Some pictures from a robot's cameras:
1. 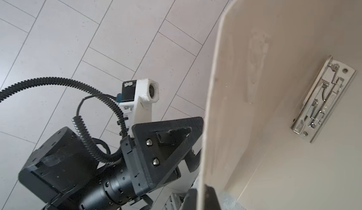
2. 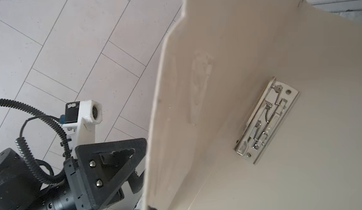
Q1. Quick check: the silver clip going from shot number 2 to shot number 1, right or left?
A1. right

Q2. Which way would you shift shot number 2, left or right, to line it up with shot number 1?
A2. right

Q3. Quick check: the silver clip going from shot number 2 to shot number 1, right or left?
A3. right

